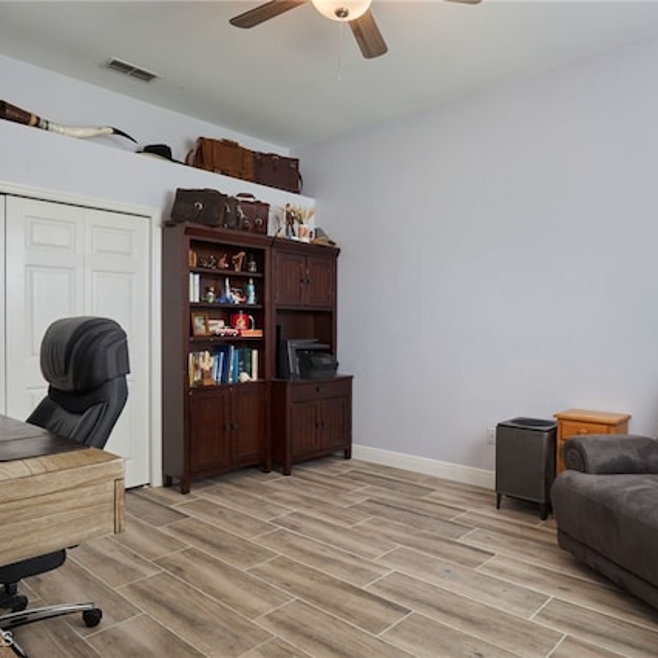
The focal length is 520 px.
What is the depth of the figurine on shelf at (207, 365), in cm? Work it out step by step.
Endpoints: (207, 350), (208, 385)
Real size ≈ 27.5 cm
Size in pixels = √((208 - 207)² + (385 - 350)²) = 35 px
Depth = focal length · real size / size in pixels = 520 · 27.5 / 35 = 408.6 cm
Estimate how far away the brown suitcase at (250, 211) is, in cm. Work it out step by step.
Endpoints: (252, 194), (252, 232)
Real size ≈ 31.3 cm
Size in pixels = 232 - 194 = 38 px
Depth = focal length · real size / size in pixels = 520 · 31.3 / 38 = 428.3 cm
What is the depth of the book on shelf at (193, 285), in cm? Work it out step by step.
Endpoints: (194, 272), (194, 302)
Real size ≈ 23.2 cm
Size in pixels = 302 - 272 = 30 px
Depth = focal length · real size / size in pixels = 520 · 23.2 / 30 = 402.1 cm
